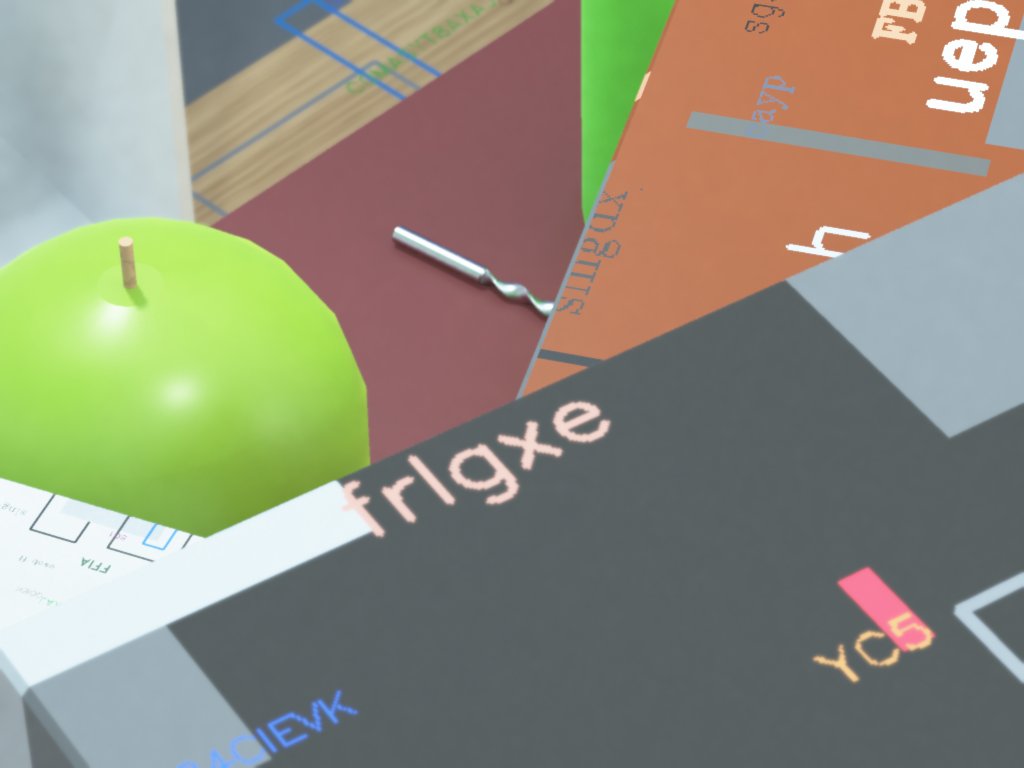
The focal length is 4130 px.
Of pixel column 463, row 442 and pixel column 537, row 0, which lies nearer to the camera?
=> Pixel column 463, row 442, I think.
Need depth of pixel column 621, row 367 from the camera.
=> It's roughly 372 millimeters from the lens.
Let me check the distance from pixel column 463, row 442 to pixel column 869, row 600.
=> Roughly 40 millimeters in a straight line.
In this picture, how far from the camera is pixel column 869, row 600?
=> I'd estimate 350 millimeters.
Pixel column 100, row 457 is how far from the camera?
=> Looks like 723 millimeters.
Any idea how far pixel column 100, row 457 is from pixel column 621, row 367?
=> Best guess: 361 millimeters.
